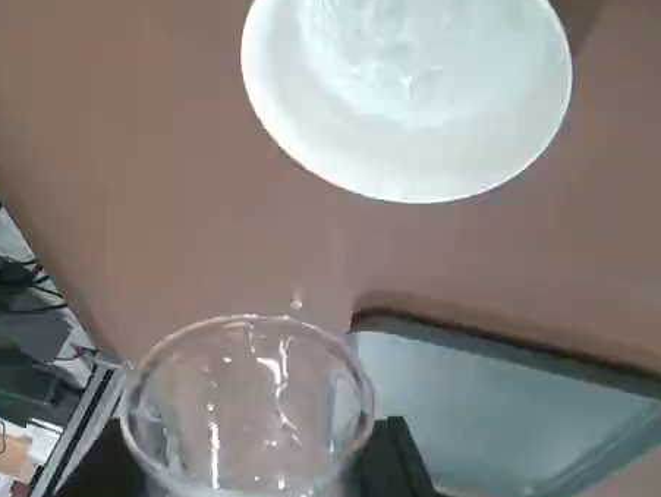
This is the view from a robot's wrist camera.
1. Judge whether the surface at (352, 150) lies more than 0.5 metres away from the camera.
No
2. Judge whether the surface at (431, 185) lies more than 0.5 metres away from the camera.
No
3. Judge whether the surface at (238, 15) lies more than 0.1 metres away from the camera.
Yes
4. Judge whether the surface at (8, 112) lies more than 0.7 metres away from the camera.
No
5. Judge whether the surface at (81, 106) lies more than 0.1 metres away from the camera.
Yes
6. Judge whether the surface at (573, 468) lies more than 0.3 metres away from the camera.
Yes
